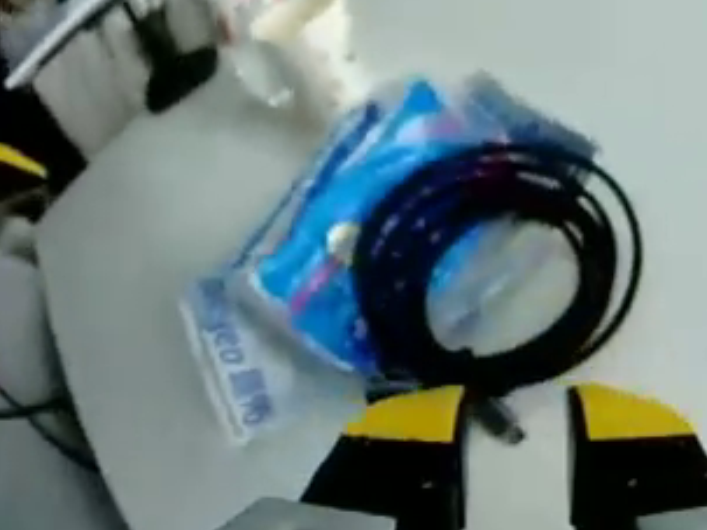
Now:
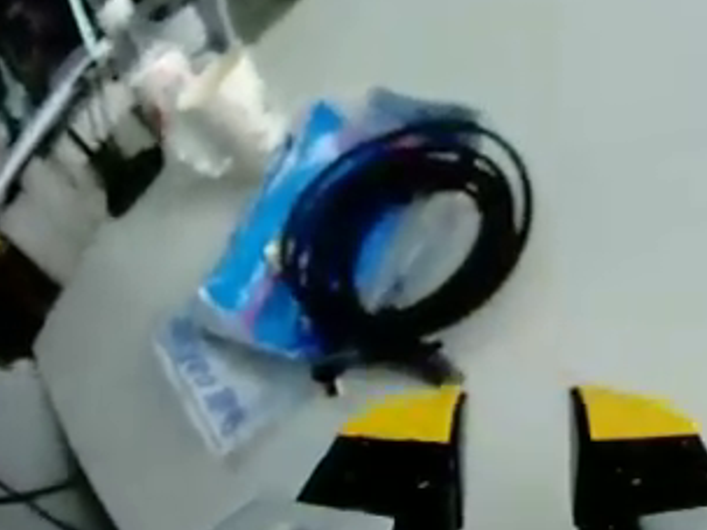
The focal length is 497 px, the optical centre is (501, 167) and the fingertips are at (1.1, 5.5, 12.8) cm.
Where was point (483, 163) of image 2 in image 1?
[589, 203]
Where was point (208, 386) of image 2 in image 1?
[235, 363]
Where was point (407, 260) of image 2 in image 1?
[487, 290]
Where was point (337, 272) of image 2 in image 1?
[410, 287]
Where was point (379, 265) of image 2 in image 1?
[454, 286]
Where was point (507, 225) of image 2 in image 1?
[606, 286]
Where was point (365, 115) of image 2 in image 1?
[465, 107]
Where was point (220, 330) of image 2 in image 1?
[260, 309]
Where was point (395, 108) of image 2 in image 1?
[503, 111]
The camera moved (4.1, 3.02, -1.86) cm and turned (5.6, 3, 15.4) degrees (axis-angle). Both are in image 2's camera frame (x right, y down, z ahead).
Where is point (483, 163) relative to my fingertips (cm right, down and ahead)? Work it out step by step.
Match in image 1: (589, 203)
Lens distortion: small
Without the rotation = (589, 203) rotated by (-5.6, -3, -15.4) degrees = (576, 230)
Shift in x = 576 − 483 = 93 px
Pixels from centre = 576 − 501 = 75 px
Depth = (focal length × move right − pixels from centre × move ahead) ÷ shift = (497 × 4.1 − 75 × (-1.86)) ÷ 93 = (2037.7 − (-139.5)) ÷ 93 = 2177.2 ÷ 93 = 23.4 cm
Right of the camera = (x − centre x) × depth ÷ focal length = (483 − 501) × 23.4 ÷ 497 = -0.8 cm
Down from the camera = (y − centre y) × depth ÷ focal length = (163 − 167) × 23.4 ÷ 497 = -0.2 cm
From the fingertips = (right, down, depth) − fingertips = (-0.8, -0.2, 23.4) − (1.1, 5.5, 12.8) = (-1.9, -5.7, 10.6) cm
Between the fingers? no
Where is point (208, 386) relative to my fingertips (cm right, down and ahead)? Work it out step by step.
Match in image 1: (235, 363)
Lens distortion: large, but it mostly cancels out here
Without the rotation = (235, 363) rotated by (-5.6, -3, -15.4) degrees = (260, 502)
Shift in y = 502 − 386 = 116 px
Pixels from centre = 502 − 167 = 335 px
Depth = (focal length × move down − pixels from centre × move ahead) ÷ shift = (497 × 3.02 − 335 × (-1.86)) ÷ 116 = (1500.94 − (-623.1)) ÷ 116 = 2124.04 ÷ 116 = 18.3 cm
Right of the camera ≈ -13.5 cm
Down from the camera ≈ 10.1 cm
From the fingertips = (right, down, depth) − fingertips = (-13.5, 10.1, 18.3) − (1.1, 5.5, 12.8) = (-14.6, 4.6, 5.5) cm
Between the fingers? no
